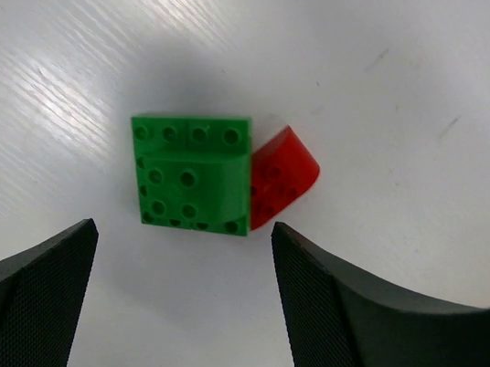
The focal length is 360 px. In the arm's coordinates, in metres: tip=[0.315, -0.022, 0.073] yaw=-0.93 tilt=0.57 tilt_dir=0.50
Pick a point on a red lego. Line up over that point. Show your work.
Red lego: at (284, 169)
Going straight down, the gripper lands at: (180, 204)
Error right in the image ~ 0.054 m
Error up in the image ~ 0.014 m
Image right, in the arm's axes = (cos(yaw), sin(yaw)) = (cos(-0.93), sin(-0.93)) = (0.598, -0.802)
Image up, in the arm's axes = (-sin(yaw), cos(yaw)) = (0.802, 0.598)
Move = error right * image right + error up * image up = 0.054 * (0.598, -0.802) + 0.014 * (0.802, 0.598) = (0.044, -0.035) m
Goal = tip + move = (0.315, -0.022) + (0.044, -0.035) = (0.359, -0.057) m
Length of the move = sqrt(0.044**2 + (-0.035)**2) = 0.056 m
Lined up already (within 0.02 m)? 0.056 >= 0.02, so no
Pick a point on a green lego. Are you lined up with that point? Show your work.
Green lego: at (193, 160)
Going straight down, the gripper lands at: (180, 204)
Error right in the image ~ 0.006 m
Error up in the image ~ 0.023 m
Image right, in the arm's axes = (cos(yaw), sin(yaw)) = (cos(-0.93), sin(-0.93)) = (0.598, -0.802)
Image up, in the arm's axes = (-sin(yaw), cos(yaw)) = (0.802, 0.598)
Move = error right * image right + error up * image up = 0.006 * (0.598, -0.802) + 0.023 * (0.802, 0.598) = (0.022, 0.009) m
Goal = tip + move = (0.315, -0.022) + (0.022, 0.009) = (0.337, -0.013) m
Length of the move = sqrt(0.022**2 + 0.009**2) = 0.024 m
Lined up (within 0.02 m)? 0.024 >= 0.02, so no
